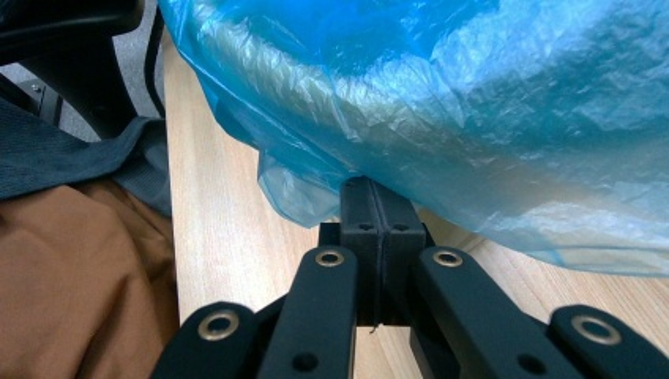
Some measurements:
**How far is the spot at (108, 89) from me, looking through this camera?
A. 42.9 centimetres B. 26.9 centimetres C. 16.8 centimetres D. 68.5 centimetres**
A

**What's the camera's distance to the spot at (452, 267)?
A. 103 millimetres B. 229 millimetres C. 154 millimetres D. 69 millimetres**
D

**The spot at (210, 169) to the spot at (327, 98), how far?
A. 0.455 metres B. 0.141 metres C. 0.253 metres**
C

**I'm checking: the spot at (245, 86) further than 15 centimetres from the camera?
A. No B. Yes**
A

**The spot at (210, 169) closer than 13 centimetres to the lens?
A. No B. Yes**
A

